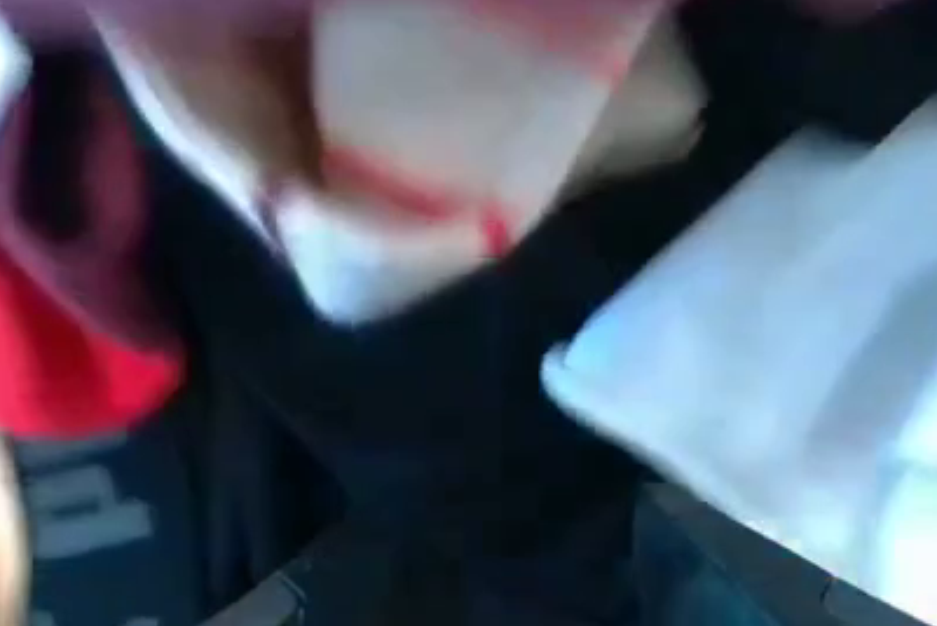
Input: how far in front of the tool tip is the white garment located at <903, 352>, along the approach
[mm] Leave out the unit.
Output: 6
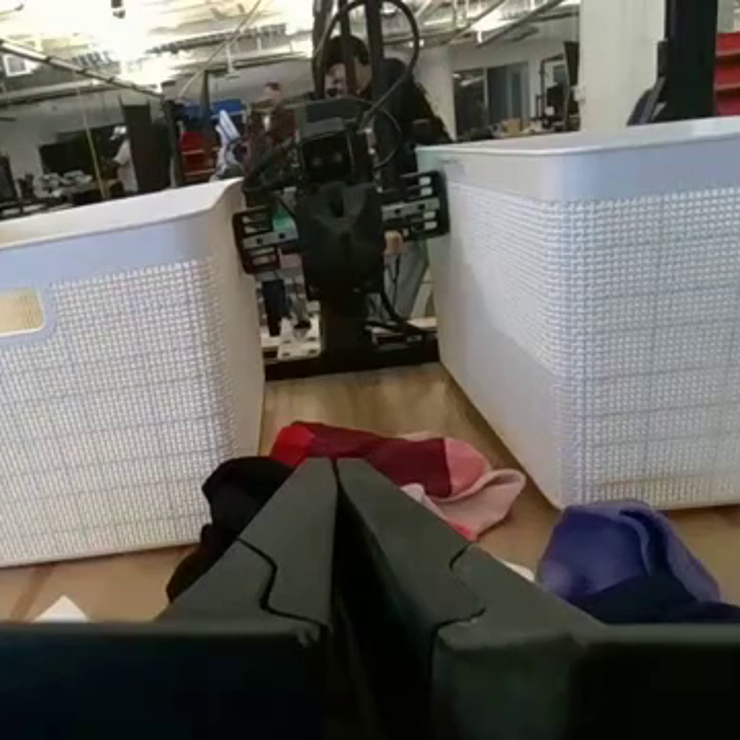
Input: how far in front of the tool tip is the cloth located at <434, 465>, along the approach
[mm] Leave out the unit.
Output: 303
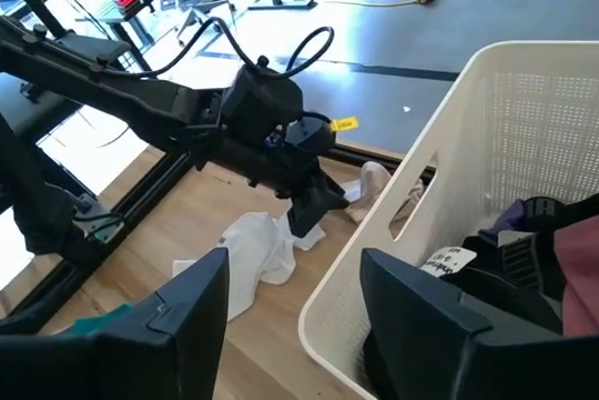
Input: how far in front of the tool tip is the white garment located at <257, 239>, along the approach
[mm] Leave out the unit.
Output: 347
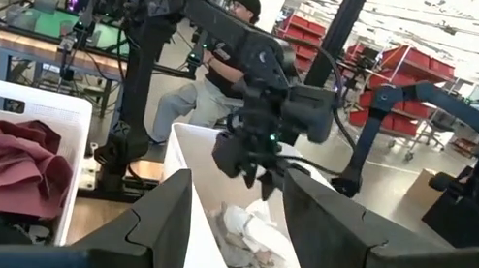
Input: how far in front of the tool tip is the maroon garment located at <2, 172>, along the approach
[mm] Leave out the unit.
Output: 265
